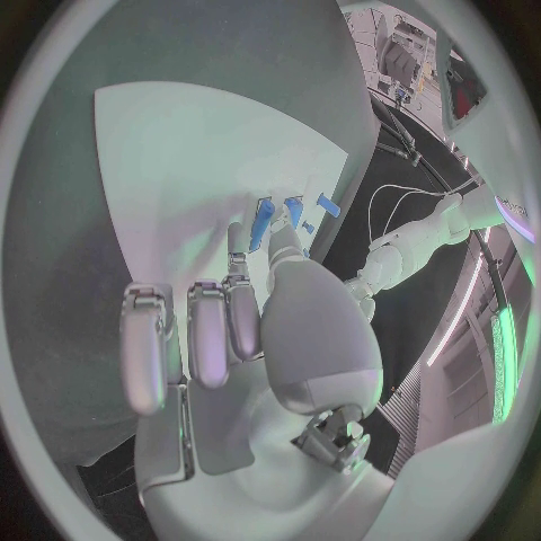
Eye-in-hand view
### Point column 338, row 131 farther than point column 176, row 207 by, in inches?
Roughly 4.3 in.

### Camera-to-point column 149, row 167 range, in inches?
Roughly 2.5 in.

### Who is nearer to the camera, point column 224, row 118 or point column 193, row 239?
Point column 224, row 118.

### How far is point column 176, row 207 located from point column 150, row 262, in inches?
Roughly 1.5 in.

### I'd like to know how much farther point column 150, row 262 is than point column 218, row 105 from where the camera is. I need it in inches.
Roughly 0.8 in.

### Estimate the true distance between point column 193, row 239 and point column 218, row 105. I need it in inches.
Roughly 3.2 in.

### Roughly how far is point column 338, row 131 from point column 149, row 167 in the actual scene, in inches?
Roughly 10.8 in.

